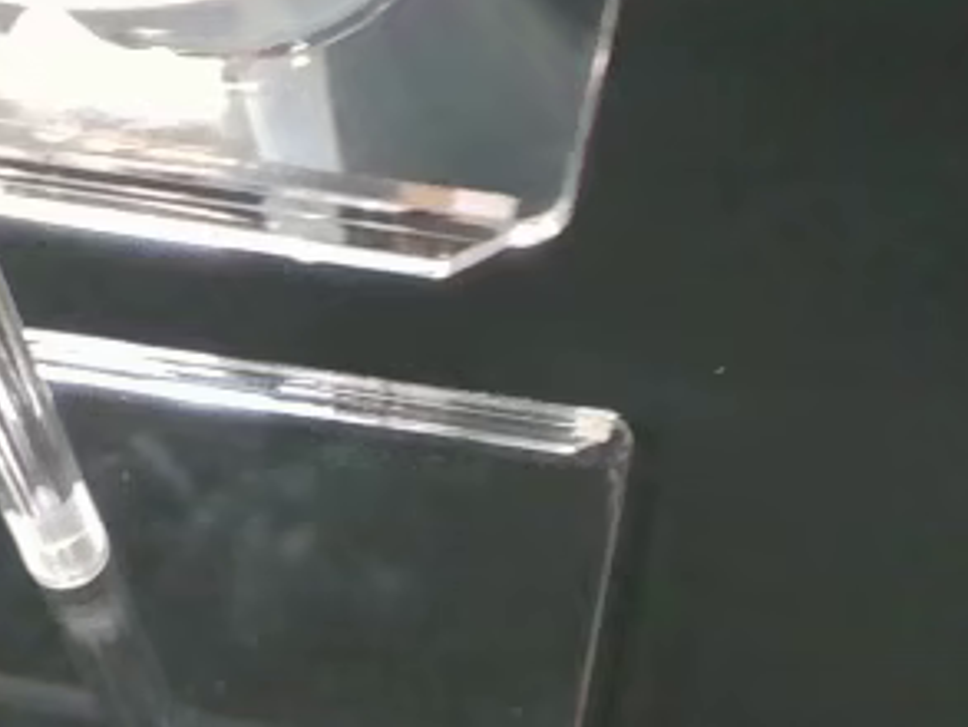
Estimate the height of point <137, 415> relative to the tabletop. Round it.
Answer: Its height is 0 centimetres.
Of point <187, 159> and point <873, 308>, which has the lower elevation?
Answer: It's point <873, 308>.
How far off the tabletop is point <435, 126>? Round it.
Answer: It's 18 centimetres up.
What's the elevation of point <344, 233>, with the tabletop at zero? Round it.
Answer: Its height is 17 centimetres.
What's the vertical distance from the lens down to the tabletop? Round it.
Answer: It's 33 centimetres up.
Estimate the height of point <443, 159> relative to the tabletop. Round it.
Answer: Its height is 18 centimetres.
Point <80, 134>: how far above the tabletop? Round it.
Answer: Its height is 18 centimetres.
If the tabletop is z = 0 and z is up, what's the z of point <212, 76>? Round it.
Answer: Its height is 18 centimetres.
